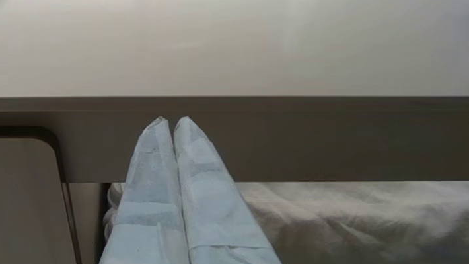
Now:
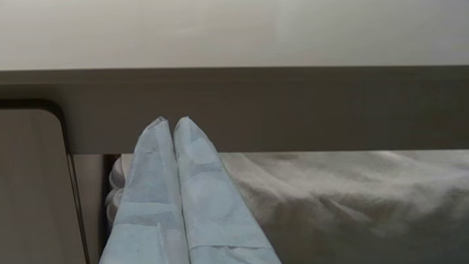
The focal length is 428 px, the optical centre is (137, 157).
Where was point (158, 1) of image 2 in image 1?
[160, 18]
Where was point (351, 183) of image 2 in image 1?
[360, 204]
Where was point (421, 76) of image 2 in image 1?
[445, 107]
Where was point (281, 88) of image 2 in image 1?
[293, 118]
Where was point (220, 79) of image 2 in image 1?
[228, 108]
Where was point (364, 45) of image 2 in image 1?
[383, 71]
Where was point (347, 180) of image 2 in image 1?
[356, 201]
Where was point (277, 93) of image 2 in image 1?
[289, 123]
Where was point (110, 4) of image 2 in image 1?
[110, 21]
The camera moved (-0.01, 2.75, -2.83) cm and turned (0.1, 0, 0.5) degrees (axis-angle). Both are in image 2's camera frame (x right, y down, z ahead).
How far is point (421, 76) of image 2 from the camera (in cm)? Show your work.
Match in image 1: (445, 107)
Lens distortion: small
With the camera's turn undone = (445, 107) rotated by (-0.1, 0, -0.5) degrees = (444, 105)
Parallax in y = 105 − 76 = 29 px
Pixels from centre = 105 − 157 = -52 px
Depth = (focal length × move down − pixels from centre × move ahead) ÷ parallax = (428 × 2.75 − (-52) × (-2.83)) ÷ 29 = (1177 − 147.16) ÷ 29 = 1029.84 ÷ 29 = 35.5 cm
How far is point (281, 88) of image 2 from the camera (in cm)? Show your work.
Match in image 1: (293, 118)
Lens distortion: small
With the camera's turn undone = (293, 118) rotated by (-0.1, 0, -0.5) degrees = (293, 117)
Parallax in y = 117 − 88 = 29 px
Pixels from centre = 117 − 157 = -40 px
Depth = (focal length × move down − pixels from centre × move ahead) ÷ parallax = (428 × 2.75 − (-40) × (-2.83)) ÷ 29 = (1177 − 113.2) ÷ 29 = 1063.8 ÷ 29 = 36.7 cm
